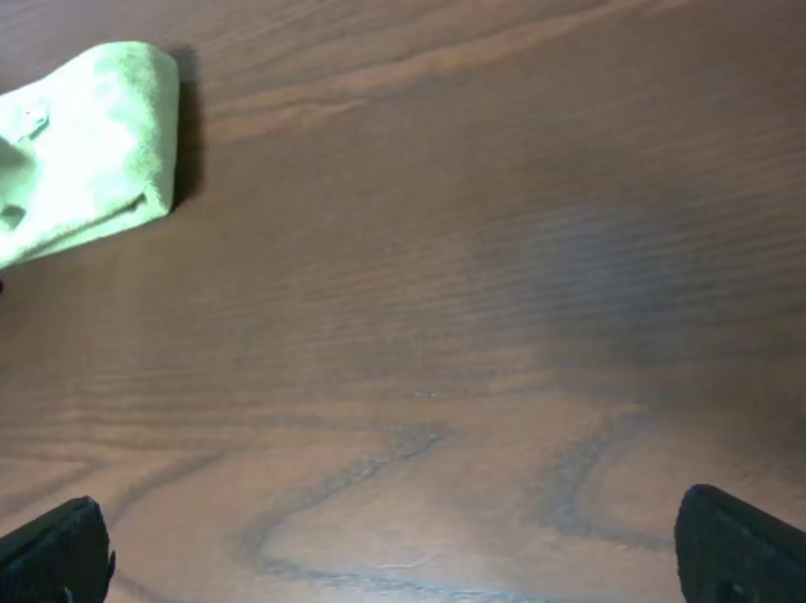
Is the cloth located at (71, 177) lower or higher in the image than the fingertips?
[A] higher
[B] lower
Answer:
[A]
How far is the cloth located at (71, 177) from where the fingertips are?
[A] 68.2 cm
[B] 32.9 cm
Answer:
[B]
